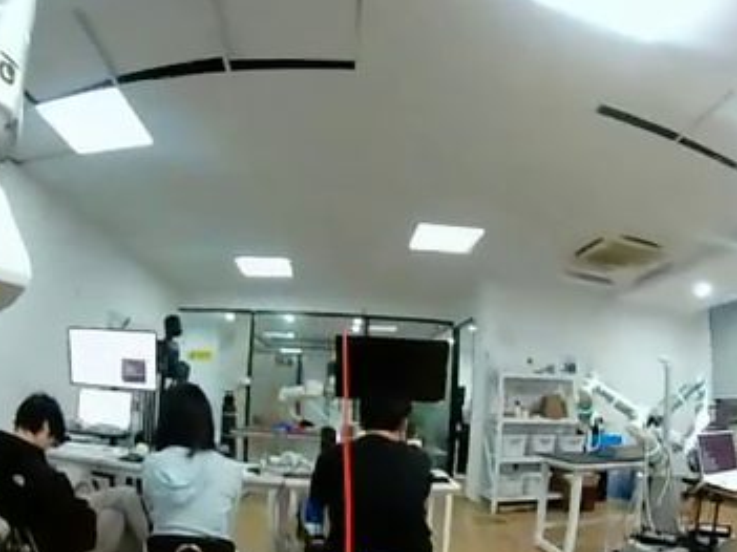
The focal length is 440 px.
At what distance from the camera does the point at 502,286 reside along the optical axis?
16.798 feet

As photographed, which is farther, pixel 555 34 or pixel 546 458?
pixel 546 458

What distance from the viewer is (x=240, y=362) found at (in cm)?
504.8

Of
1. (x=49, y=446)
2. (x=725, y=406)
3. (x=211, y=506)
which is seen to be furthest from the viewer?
(x=725, y=406)

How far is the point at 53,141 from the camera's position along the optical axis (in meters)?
2.328

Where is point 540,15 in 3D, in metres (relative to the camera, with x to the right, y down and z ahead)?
(0.701, -1.121, 1.514)

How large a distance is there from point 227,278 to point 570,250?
397.5 centimetres

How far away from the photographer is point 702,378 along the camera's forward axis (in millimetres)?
2626

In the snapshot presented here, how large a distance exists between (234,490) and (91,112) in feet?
7.160

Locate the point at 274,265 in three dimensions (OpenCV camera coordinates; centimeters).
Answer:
(-108.2, -13.9, 505.1)

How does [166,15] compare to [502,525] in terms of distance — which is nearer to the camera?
[166,15]

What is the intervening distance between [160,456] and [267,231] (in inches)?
119.36

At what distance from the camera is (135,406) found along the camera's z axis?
2.332 m

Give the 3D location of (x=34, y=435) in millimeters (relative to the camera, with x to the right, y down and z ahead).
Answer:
(-1303, 543, 1277)

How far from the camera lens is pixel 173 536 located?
115.6 centimetres

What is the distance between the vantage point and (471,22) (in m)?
1.627

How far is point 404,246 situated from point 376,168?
1469mm

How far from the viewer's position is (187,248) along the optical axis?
4555 mm

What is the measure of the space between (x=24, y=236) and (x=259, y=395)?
3237 mm

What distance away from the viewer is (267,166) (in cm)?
297.3

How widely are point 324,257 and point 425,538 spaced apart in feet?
12.189

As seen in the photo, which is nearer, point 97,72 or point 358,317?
point 97,72

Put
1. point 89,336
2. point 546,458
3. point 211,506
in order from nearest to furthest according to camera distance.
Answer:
point 211,506
point 89,336
point 546,458
